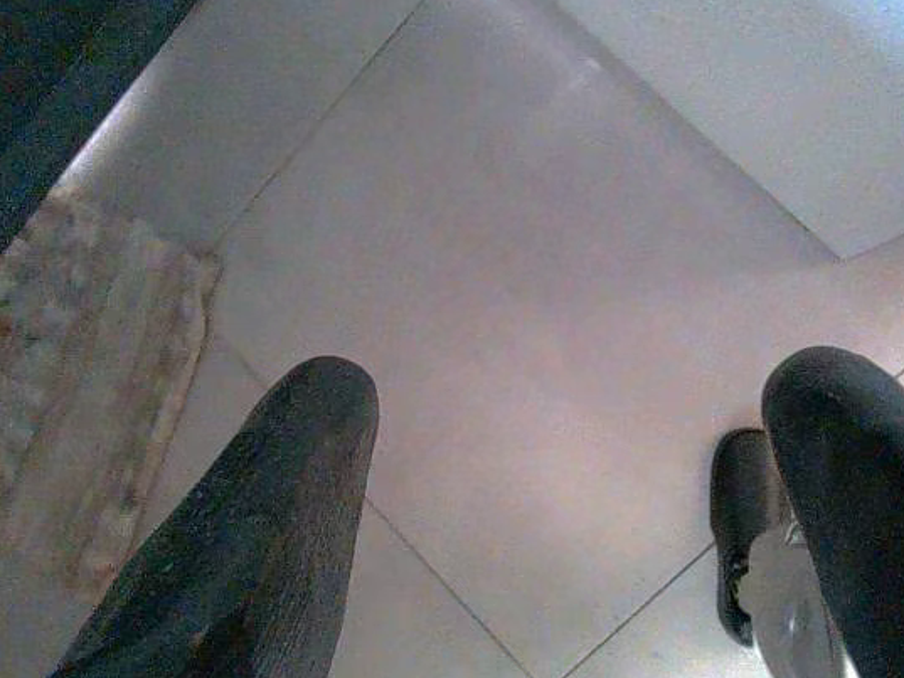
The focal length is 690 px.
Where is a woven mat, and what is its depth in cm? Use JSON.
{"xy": [69, 396], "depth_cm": 70.6}
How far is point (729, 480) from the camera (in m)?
0.61
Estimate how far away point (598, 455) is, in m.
0.65
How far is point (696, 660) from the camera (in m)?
0.64
